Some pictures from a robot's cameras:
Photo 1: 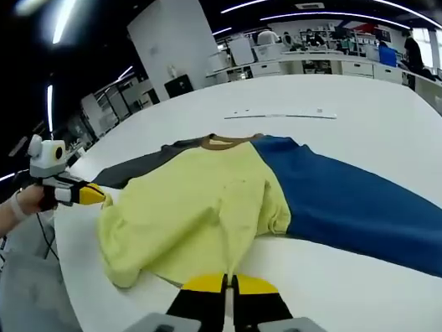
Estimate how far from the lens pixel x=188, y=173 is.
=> About 30.3 cm
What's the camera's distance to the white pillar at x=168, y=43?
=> About 234.4 cm
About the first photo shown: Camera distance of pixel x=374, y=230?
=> About 11.6 cm
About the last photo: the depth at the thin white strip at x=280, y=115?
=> About 40.1 cm
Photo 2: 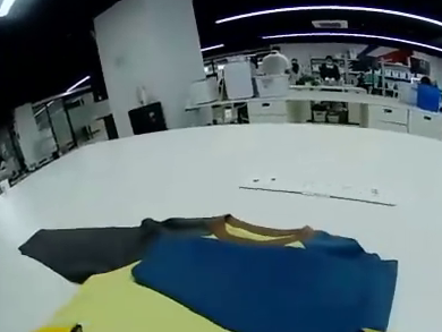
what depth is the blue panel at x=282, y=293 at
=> About 20.2 cm
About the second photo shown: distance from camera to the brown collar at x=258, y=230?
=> About 31.2 cm
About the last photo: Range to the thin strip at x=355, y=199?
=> About 36.0 cm
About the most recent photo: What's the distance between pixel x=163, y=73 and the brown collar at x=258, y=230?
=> About 287.3 cm
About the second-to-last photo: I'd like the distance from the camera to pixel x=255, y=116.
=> About 43.9 cm
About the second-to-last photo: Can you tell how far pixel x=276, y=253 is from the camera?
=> About 15.0 cm
